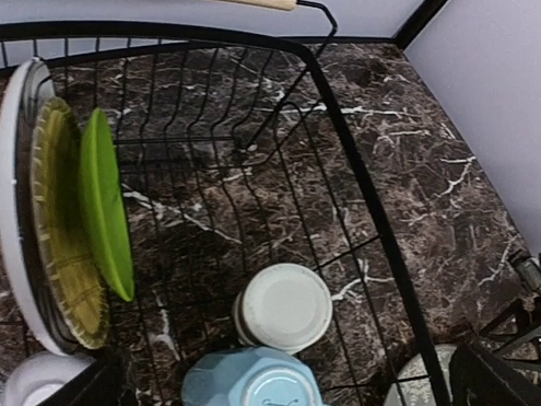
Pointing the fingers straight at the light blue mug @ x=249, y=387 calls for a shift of 0.02 metres left and 0.10 metres down.
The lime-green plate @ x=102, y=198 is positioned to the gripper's left.
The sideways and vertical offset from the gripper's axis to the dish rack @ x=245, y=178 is 0.05 metres left and 0.10 metres down.
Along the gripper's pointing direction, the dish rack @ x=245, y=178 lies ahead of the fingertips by 0.32 metres.
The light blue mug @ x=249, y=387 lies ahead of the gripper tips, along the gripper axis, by 0.06 metres.
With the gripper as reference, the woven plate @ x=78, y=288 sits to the left.
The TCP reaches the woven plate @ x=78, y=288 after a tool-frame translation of 0.13 metres left, 0.06 metres down and 0.09 metres forward.
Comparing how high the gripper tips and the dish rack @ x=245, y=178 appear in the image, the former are lower.
